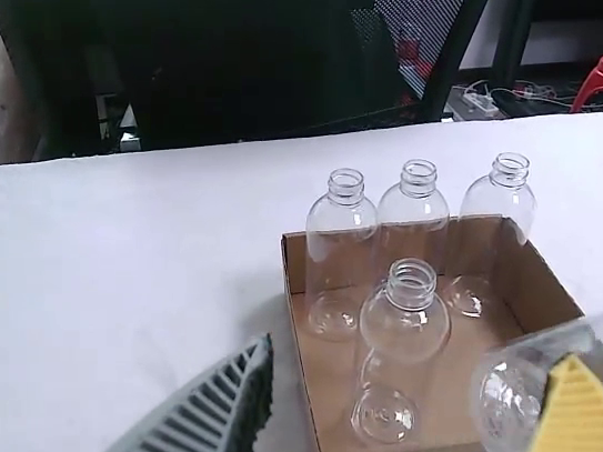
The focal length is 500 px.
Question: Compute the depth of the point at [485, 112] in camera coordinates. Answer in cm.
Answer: 195

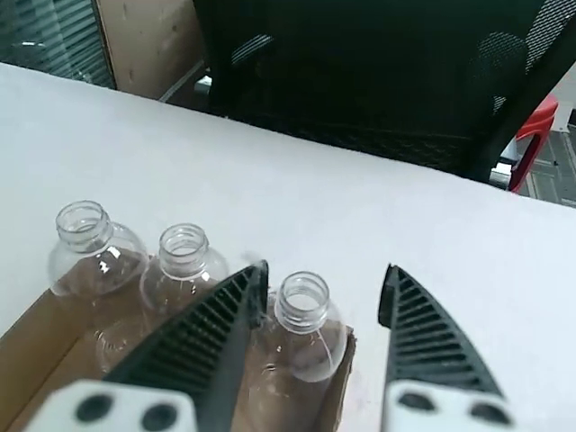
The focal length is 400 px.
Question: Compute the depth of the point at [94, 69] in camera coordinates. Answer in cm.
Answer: 107

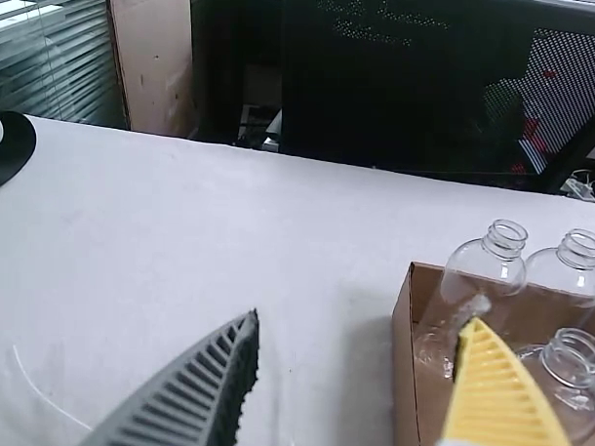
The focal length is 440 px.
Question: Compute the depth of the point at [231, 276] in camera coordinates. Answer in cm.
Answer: 40

